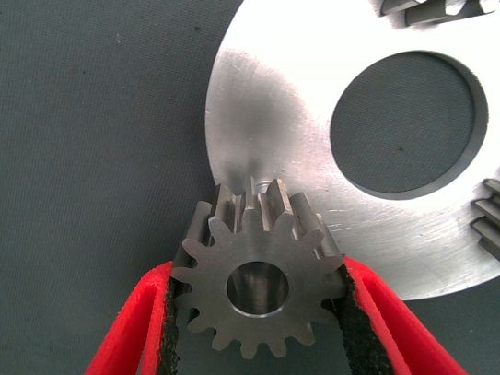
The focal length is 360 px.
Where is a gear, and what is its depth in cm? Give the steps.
Location: (259, 282)
Edge pixels: (176, 280), (342, 260)
Size in the image = sqrt((342 - 176)^2 + (280 - 260)^2) = 167 px
Real size ≈ 3.9 cm
Depth = focal length * real size / size in the image = 360 * 3.9 / 167 = 8.4 cm
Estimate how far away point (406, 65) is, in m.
0.122
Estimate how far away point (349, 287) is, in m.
0.081
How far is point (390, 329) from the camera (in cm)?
7.4
